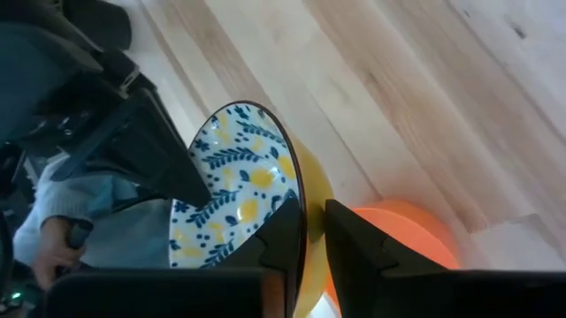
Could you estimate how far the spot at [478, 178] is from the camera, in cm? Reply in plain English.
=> The z-distance from the camera to the spot at [478, 178] is 20.3 centimetres.
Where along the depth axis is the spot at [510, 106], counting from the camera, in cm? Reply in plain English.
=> The distance between the lens and the spot at [510, 106] is 18.0 centimetres.
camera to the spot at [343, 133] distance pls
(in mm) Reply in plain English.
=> Along the camera's viewing axis, the spot at [343, 133] is 264 millimetres out.
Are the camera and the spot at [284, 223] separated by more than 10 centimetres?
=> Nope
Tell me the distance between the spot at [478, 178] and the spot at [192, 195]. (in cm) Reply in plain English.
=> The 3D distance between the spot at [478, 178] and the spot at [192, 195] comes to 19.5 centimetres.
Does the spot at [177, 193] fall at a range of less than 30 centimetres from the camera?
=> Yep
